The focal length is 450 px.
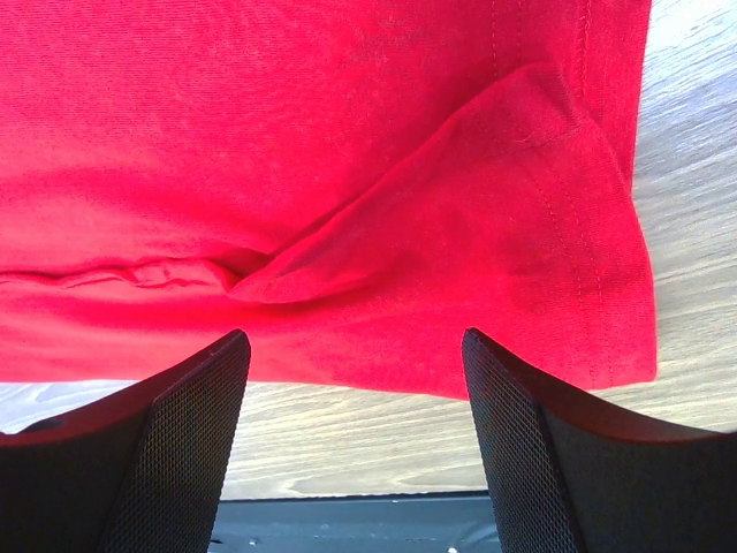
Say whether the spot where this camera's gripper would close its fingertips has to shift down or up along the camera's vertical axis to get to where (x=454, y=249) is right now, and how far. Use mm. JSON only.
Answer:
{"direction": "up", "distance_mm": 30}

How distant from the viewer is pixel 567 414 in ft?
0.258

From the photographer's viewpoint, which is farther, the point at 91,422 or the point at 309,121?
the point at 309,121

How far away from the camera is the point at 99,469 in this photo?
69 mm

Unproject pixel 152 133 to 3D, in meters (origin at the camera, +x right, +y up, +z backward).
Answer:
(-0.076, 0.050, -0.155)

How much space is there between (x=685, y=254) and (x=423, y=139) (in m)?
0.091

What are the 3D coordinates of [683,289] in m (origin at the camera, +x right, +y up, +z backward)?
(0.106, -0.004, -0.152)

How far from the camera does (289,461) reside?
12.84 inches

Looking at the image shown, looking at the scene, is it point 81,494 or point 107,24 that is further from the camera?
point 107,24

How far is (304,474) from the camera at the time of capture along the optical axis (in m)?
0.336

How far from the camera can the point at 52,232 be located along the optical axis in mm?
198

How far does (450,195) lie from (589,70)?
4.8 cm

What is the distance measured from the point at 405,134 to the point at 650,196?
74 millimetres

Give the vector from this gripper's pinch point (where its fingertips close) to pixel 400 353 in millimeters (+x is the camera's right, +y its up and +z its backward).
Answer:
(18, -11, -41)

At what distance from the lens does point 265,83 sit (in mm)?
134

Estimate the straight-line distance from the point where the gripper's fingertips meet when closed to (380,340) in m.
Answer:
0.042

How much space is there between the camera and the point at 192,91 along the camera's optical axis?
141 mm

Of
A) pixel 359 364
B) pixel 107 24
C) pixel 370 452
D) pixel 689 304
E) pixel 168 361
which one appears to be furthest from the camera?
pixel 370 452

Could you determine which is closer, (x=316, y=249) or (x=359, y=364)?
(x=316, y=249)

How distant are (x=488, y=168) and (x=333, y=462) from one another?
0.247 m

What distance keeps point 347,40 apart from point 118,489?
0.376 feet

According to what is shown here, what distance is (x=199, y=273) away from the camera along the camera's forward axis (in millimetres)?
190

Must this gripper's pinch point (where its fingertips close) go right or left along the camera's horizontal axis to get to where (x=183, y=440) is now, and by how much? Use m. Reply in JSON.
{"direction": "left", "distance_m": 0.035}

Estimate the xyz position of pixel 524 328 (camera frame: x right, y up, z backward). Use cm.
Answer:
(5.6, -1.8, -16.7)

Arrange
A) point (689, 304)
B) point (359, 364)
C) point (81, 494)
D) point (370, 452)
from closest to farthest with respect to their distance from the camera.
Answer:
point (81, 494) → point (689, 304) → point (359, 364) → point (370, 452)

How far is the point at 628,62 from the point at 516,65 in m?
0.026

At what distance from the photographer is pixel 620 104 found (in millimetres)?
116
